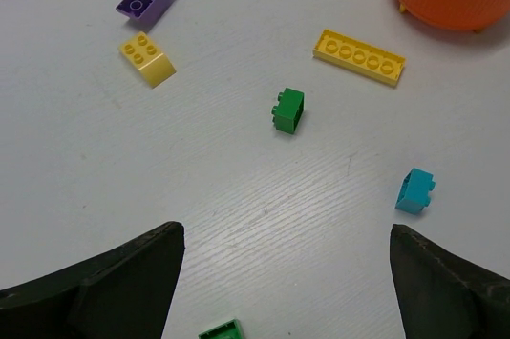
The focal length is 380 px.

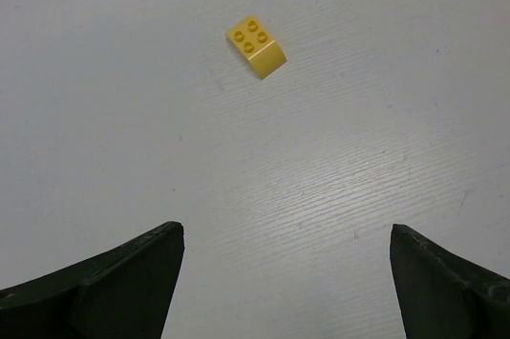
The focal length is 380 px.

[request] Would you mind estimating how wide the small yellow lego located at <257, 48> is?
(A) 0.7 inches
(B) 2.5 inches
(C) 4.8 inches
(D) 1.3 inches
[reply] (D) 1.3 inches
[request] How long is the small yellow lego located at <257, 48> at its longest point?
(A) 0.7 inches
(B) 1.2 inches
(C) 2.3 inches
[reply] (C) 2.3 inches
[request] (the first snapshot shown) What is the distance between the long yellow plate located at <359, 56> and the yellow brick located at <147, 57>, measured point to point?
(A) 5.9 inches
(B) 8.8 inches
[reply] (B) 8.8 inches
